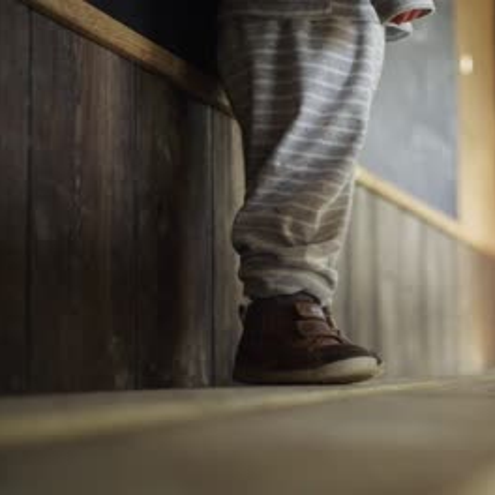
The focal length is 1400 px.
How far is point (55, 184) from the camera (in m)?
1.286
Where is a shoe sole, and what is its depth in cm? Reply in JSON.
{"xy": [315, 374], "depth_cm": 127.7}
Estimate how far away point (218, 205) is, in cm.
158.2
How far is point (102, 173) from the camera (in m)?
1.355
